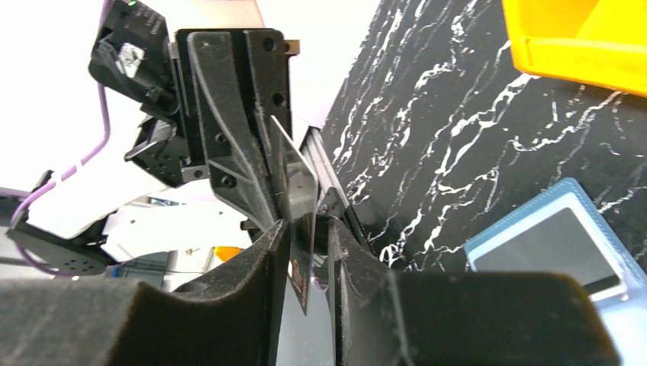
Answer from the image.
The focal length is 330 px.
How far does the camera sit from the thin grey credit card near (x=300, y=183)?
A. 5.3 inches
B. 2.6 inches
A.
How far does the camera sit from the spot at pixel (x=389, y=329)?
A. 1.9 inches
B. 1.3 inches
B.
How far does the camera sit from the spot at pixel (x=587, y=229)?
A. 11.8 inches
B. 8.1 inches
C. 5.6 inches
B.
How far does the camera sit from the spot at pixel (x=40, y=75)?
A. 84.1 inches
B. 43.1 inches
C. 11.4 inches
D. 22.1 inches
D.
